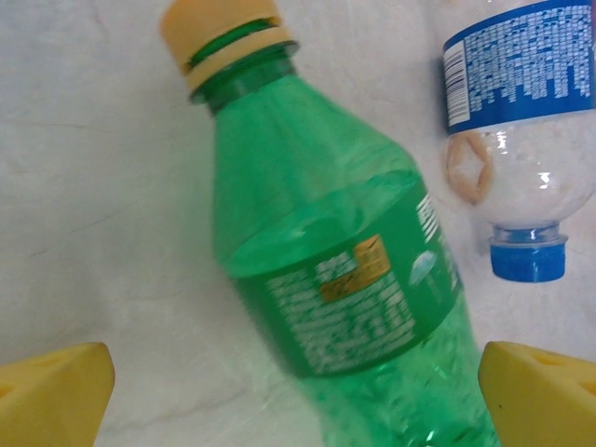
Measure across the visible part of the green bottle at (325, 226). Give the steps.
Real size ≈ 5.1 cm
Edge pixels: (224, 266), (424, 189)
Size in pixels = √((424 − 224)² + (266 − 189)²) = 214 px
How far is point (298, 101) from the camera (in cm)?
8.6
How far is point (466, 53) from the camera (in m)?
0.151
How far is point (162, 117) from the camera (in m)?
0.114
